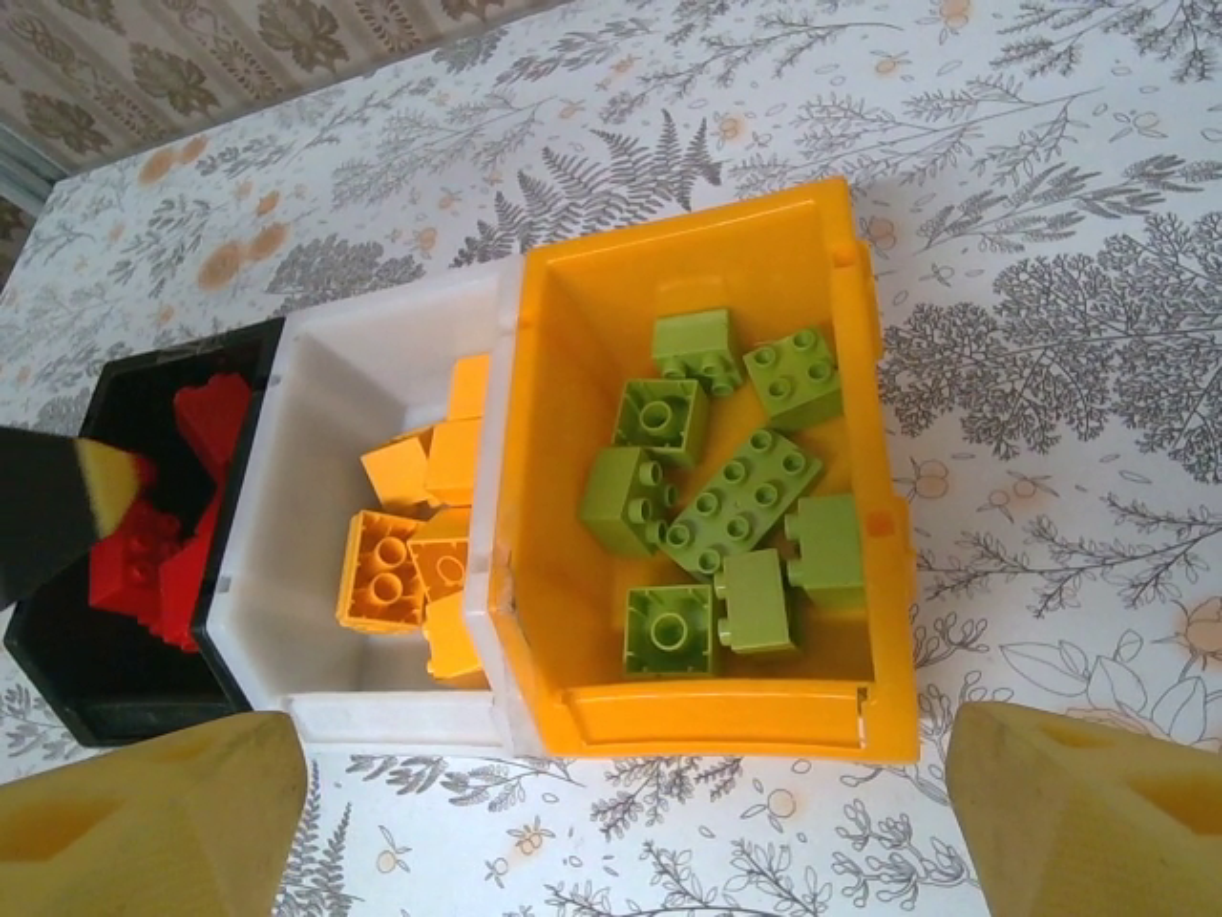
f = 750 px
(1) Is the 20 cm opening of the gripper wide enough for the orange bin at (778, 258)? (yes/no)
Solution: yes
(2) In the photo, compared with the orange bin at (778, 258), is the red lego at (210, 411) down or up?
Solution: down
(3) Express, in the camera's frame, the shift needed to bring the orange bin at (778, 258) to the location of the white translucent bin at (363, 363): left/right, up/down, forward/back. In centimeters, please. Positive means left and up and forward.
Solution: (17.5, -2.8, 7.7)
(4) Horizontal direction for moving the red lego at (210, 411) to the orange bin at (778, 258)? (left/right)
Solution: right
